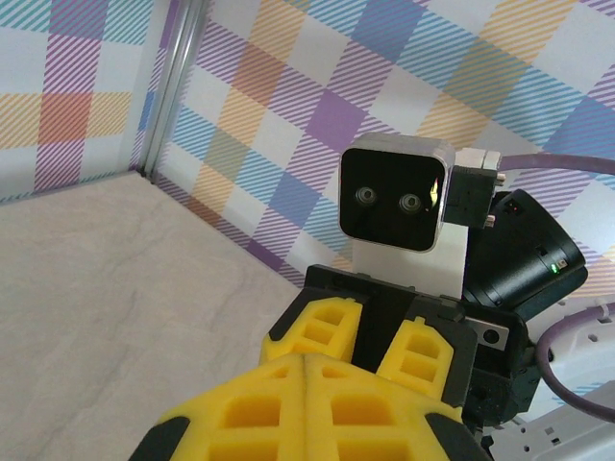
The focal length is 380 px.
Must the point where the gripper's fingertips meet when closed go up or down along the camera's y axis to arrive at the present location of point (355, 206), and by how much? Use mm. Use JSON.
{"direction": "up", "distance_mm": 46}

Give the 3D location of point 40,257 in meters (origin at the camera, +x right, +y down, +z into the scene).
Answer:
(-0.372, 0.037, 0.532)

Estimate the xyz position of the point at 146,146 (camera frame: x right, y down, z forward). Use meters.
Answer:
(-0.343, -0.188, 0.828)

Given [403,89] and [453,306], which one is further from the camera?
[403,89]

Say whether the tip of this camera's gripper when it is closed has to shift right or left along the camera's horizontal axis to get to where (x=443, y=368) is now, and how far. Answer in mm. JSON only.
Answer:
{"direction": "right", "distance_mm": 44}

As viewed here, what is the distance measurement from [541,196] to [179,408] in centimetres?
67.8

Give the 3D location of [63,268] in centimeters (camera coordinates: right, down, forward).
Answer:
(-34.1, 5.3, 53.6)

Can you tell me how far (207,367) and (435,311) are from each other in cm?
43.9

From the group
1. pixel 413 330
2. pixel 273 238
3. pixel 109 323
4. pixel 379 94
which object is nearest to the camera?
pixel 413 330

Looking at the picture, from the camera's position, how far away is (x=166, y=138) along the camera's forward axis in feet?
2.727

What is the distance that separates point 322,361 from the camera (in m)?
0.083

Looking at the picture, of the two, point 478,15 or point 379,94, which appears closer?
point 478,15

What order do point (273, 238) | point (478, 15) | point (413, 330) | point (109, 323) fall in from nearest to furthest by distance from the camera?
point (413, 330) < point (109, 323) < point (478, 15) < point (273, 238)

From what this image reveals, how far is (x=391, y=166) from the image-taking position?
0.144 meters

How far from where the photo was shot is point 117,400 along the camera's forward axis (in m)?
0.427

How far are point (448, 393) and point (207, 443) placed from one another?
0.080 meters

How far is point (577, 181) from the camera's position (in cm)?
57.6

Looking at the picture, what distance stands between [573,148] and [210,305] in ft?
2.000

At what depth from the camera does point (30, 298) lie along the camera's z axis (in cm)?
47.7

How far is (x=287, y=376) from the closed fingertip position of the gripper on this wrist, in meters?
0.017

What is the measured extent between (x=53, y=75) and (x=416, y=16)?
0.562 m

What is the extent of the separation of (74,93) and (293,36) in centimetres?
38.0

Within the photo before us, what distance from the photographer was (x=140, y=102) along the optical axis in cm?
74.9

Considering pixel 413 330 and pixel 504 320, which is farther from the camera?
pixel 504 320

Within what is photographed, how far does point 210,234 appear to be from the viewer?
2.477 feet

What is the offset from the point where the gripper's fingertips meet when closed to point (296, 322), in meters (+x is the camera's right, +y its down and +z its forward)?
(-0.003, -0.002, 0.046)

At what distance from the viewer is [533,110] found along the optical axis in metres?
0.567
